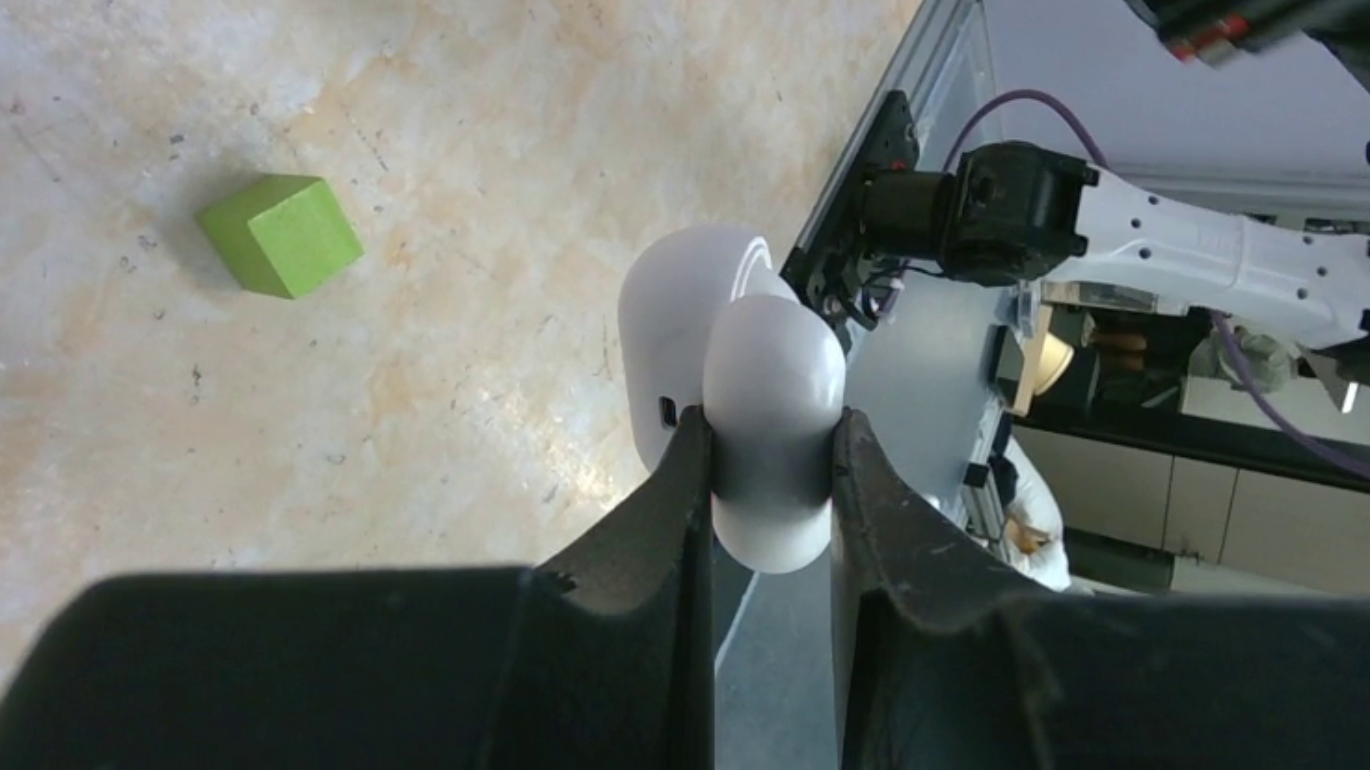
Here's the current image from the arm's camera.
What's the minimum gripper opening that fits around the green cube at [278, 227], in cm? 3.4 centimeters
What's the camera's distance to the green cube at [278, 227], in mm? 213 millimeters
